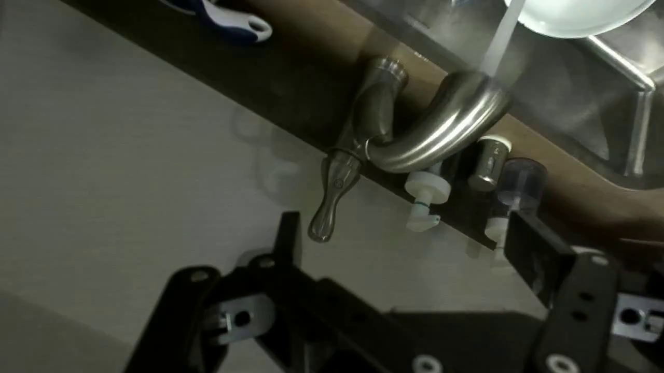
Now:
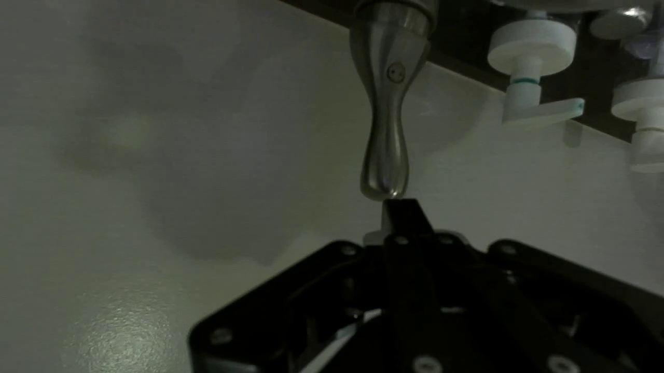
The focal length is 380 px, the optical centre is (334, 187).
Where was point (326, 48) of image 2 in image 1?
[316, 165]
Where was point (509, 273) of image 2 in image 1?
on the gripper
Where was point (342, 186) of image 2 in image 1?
[310, 249]
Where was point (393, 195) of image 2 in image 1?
[322, 240]
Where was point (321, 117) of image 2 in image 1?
[305, 203]
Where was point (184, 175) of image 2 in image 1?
[216, 220]
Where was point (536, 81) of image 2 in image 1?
[427, 205]
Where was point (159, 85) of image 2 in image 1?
[217, 168]
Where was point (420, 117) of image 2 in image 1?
[368, 216]
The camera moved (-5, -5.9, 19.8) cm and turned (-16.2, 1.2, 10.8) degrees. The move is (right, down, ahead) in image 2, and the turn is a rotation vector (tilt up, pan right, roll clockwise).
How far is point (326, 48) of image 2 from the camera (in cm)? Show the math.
Same point in image 1: (316, 165)
Lens distortion: small
Without the rotation = (316, 165) rotated by (16.2, -1.2, -10.8) degrees = (292, 58)
Disparity in x = 292 - 326 = -34 px
Pixels from centre = 292 - 334 = -42 px
Depth = (focal length * move right - pixels from centre * move ahead) / disparity = (380 * (-5) - (-42) * 19.8) / (-34) = (-1900 - (-831.6)) / (-34) = -1068.4 / (-34) = 31.4 cm
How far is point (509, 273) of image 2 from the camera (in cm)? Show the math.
Same point in image 1: it moves with the camera, so can't triangulate
Estimated depth ≈ 11.4 cm
